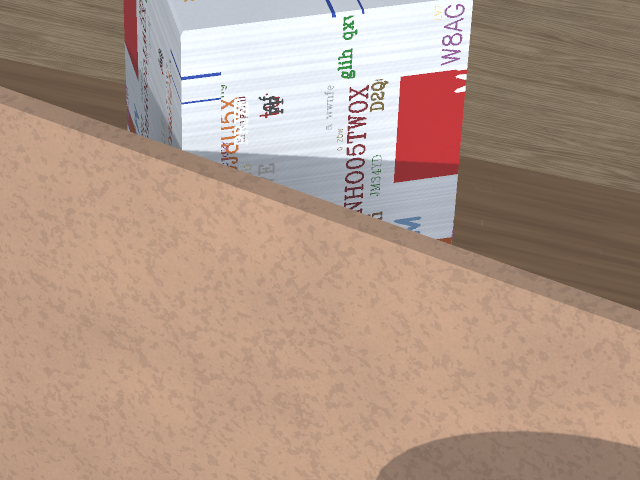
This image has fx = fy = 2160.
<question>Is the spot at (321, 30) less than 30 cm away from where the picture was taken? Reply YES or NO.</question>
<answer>NO</answer>
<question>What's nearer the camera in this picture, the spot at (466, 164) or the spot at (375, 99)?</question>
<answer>spot at (375, 99)</answer>
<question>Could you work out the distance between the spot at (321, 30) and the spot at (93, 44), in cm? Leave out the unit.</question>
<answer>170.3</answer>
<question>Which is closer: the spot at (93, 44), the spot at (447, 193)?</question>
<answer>spot at (447, 193)</answer>
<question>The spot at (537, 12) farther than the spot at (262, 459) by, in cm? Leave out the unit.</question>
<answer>170.0</answer>
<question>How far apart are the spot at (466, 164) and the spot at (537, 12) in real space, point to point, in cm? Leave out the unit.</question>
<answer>148.4</answer>
